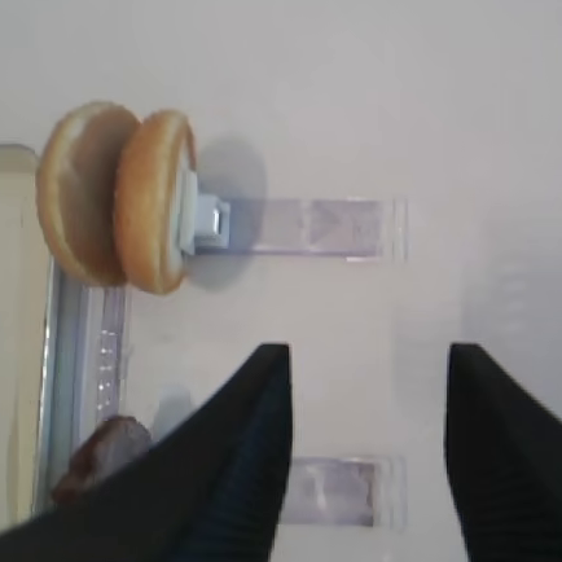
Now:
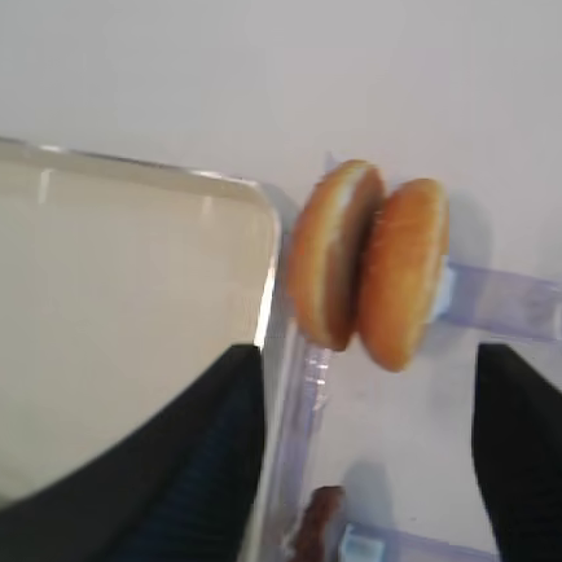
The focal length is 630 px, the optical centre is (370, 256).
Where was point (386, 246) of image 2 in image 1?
[123, 171]
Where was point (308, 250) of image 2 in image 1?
[44, 182]
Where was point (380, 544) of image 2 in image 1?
hidden
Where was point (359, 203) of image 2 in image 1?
[98, 138]
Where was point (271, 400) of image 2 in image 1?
[75, 356]
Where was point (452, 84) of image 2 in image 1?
[209, 39]
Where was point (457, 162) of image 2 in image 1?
[223, 108]
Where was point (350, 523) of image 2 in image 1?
hidden
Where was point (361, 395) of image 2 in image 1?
[162, 336]
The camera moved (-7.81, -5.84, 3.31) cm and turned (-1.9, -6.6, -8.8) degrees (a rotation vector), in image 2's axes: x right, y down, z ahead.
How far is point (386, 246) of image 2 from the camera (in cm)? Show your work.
Match in image 1: (123, 171)
Lens distortion: small
Without the rotation = (123, 171) rotated by (1.9, 6.6, 8.8) degrees = (219, 123)
Shift in x = 219 - 386 = -167 px
Pixels from centre = 219 - 370 = -151 px
Depth = (focal length * move right - pixels from centre * move ahead) / shift = (630 * (-7.81) - (-151) * 3.31) / (-167) = (-4920.3 - (-499.81)) / (-167) = -4420.49 / (-167) = 26.5 cm
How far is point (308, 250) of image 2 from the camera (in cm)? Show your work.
Match in image 1: (44, 182)
Lens distortion: small
Without the rotation = (44, 182) rotated by (1.9, 6.6, 8.8) degrees = (145, 123)
Shift in x = 145 - 308 = -163 px
Pixels from centre = 145 - 370 = -225 px
Depth = (focal length * move right - pixels from centre * move ahead) / shift = (630 * (-7.81) - (-225) * 3.31) / (-163) = (-4920.3 - (-744.75)) / (-163) = -4175.55 / (-163) = 25.6 cm
